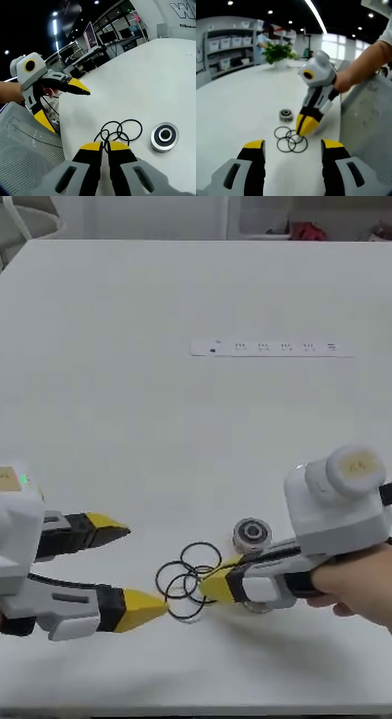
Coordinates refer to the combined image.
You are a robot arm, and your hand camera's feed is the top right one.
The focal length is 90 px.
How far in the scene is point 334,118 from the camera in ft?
0.857

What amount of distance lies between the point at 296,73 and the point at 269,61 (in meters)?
0.313

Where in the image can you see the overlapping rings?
(292, 139)

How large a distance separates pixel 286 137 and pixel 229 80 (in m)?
0.767

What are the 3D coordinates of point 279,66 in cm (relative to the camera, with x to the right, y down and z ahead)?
(-14.7, -33.2, 87.2)

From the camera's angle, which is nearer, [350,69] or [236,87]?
[350,69]

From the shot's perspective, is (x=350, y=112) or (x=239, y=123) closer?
(x=239, y=123)

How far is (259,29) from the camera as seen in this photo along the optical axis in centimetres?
189.8

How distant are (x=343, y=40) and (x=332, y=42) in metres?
0.735

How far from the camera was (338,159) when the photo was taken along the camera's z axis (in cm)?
5.6

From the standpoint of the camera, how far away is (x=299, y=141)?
0.187 metres

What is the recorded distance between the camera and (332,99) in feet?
0.609

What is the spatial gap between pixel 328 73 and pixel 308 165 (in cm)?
19.9

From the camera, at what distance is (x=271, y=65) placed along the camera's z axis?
123.8 centimetres

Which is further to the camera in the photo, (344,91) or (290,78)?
(290,78)

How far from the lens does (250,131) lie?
0.667 ft

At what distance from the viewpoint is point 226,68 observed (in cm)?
165.4

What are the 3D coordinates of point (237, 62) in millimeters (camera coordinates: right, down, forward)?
(-1599, -1013, 1953)
